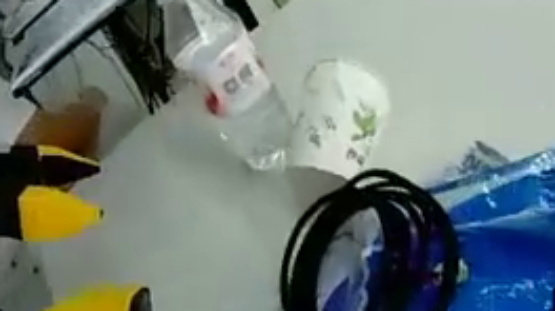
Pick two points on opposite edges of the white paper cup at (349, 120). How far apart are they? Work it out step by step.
Physical size: about 5.8 cm
Edge pixels: (299, 108), (383, 129)
Size in pixels = sqrt((383 - 299)^2 + (129 - 108)^2) = 87 px
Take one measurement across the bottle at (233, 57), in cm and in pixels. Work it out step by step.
Physical size: about 4.9 cm
Edge pixels: (196, 82), (254, 44)
Size in pixels = sqrt((254 - 196)^2 + (82 - 44)^2) = 69 px
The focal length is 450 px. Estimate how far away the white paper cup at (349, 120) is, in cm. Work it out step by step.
Distance = focal length * physical size / size in pixels = 450 * 5.8 / 87 = 30.0 cm
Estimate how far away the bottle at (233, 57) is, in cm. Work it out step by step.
Distance = focal length * physical size / size in pixels = 450 * 4.9 / 69 = 32.0 cm
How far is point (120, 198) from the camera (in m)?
0.401
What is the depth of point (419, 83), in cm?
37.5
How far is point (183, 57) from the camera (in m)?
0.295
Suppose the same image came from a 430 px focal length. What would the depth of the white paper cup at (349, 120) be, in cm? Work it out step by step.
Distance = focal length * physical size / size in pixels = 430 * 5.8 / 87 = 28.7 cm
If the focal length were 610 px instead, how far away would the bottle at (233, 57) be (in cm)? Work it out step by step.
Distance = focal length * physical size / size in pixels = 610 * 4.9 / 69 = 43.3 cm
